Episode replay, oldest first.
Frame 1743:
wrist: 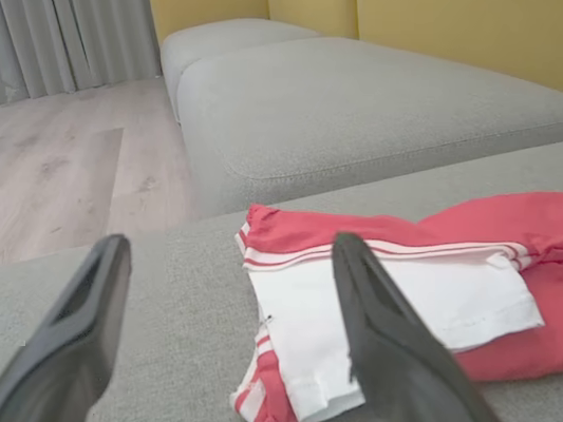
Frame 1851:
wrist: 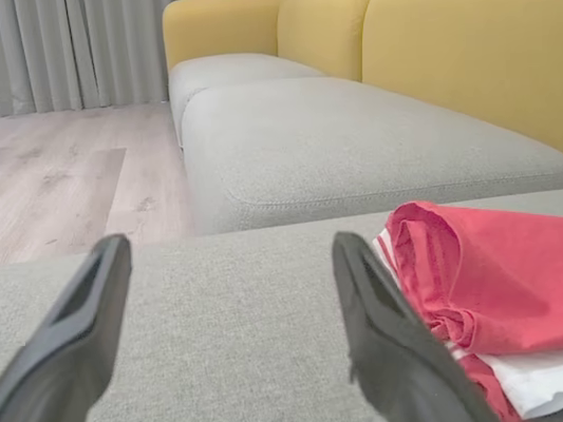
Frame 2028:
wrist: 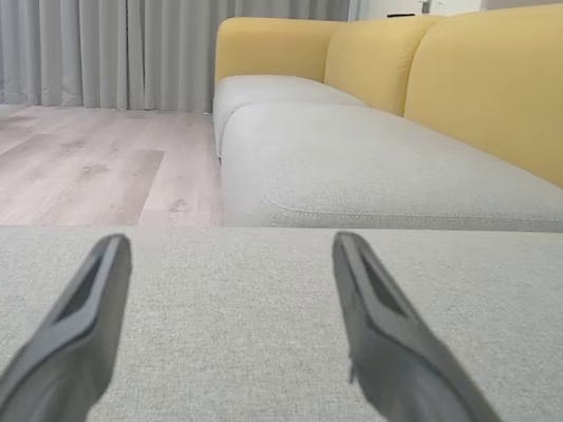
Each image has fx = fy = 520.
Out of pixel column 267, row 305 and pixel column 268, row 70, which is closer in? pixel column 267, row 305
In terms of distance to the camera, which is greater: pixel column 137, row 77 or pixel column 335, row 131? pixel column 137, row 77
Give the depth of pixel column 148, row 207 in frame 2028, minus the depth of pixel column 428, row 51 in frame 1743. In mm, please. 406
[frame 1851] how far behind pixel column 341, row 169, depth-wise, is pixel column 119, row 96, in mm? 2811
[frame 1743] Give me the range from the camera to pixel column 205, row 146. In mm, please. 877
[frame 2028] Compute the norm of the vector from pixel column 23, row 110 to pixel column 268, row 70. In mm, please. 1683
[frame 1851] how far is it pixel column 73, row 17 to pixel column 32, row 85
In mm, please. 548
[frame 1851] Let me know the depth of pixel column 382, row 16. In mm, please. 1536
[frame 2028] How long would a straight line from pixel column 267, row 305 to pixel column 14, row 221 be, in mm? 1348
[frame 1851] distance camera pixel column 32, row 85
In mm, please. 3388
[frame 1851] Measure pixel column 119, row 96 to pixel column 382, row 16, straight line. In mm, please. 2483
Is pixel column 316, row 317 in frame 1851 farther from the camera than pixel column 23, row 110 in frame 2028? No.
